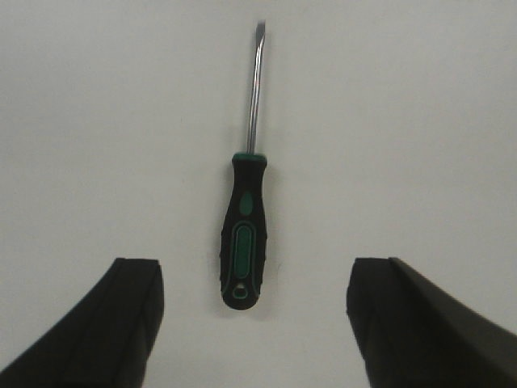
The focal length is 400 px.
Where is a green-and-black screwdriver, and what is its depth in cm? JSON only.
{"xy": [243, 234], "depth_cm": 26.8}
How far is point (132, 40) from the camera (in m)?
0.300
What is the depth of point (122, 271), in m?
0.106
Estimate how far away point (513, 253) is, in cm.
29.0
